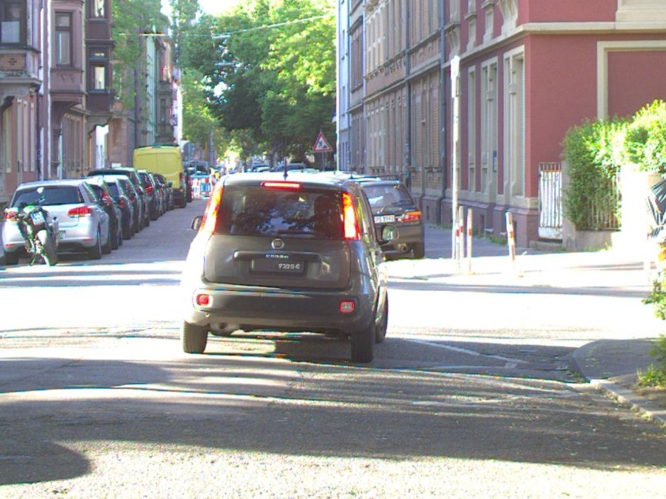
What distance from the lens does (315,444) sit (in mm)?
13642

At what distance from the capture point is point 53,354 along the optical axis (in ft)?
64.3

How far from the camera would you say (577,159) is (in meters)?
42.5

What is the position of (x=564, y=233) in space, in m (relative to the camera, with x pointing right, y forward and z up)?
(4.12, 42.21, 0.28)

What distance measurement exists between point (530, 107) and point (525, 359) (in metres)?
25.3

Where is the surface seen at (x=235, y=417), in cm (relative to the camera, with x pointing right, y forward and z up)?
(-61, 1491, -104)

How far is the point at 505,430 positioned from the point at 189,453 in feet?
9.06

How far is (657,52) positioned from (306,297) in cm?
2438

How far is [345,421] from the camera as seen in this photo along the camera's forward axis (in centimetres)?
1502

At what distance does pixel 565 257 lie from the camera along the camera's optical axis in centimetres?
3823

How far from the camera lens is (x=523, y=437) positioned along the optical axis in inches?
571

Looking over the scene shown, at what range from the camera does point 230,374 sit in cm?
1765

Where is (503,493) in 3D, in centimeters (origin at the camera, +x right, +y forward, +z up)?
(84, 1173, -120)

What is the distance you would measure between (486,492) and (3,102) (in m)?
52.0

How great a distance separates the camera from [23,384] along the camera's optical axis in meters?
16.7

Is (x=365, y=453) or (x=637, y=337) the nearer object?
(x=365, y=453)

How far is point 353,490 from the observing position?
11596mm

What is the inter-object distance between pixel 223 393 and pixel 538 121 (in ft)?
96.9

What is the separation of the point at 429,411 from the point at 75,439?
297 centimetres

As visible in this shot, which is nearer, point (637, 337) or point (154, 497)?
point (154, 497)

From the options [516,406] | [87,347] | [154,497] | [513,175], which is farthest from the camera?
[513,175]

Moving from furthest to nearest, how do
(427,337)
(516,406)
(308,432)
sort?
(427,337)
(516,406)
(308,432)
